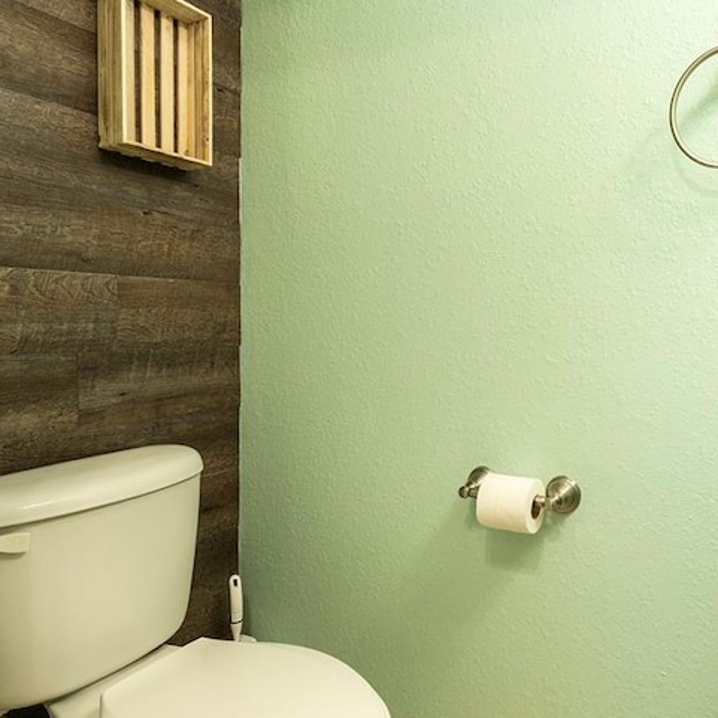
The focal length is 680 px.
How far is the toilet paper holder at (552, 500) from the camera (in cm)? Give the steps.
Edge pixels: (461, 486), (581, 499)
True size ≈ 21.8 cm
Size in the image = sqrt((581 - 461)^2 + (499 - 486)^2) = 121 px
Depth = focal length * true size / size in the image = 680 * 21.8 / 121 = 122.5 cm
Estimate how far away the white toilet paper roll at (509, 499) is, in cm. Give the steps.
Edge pixels: (475, 500), (544, 499)
True size ≈ 12.3 cm
Size in the image = sqrt((544 - 475)^2 + (500 - 499)^2) = 69 px
Depth = focal length * true size / size in the image = 680 * 12.3 / 69 = 121.2 cm
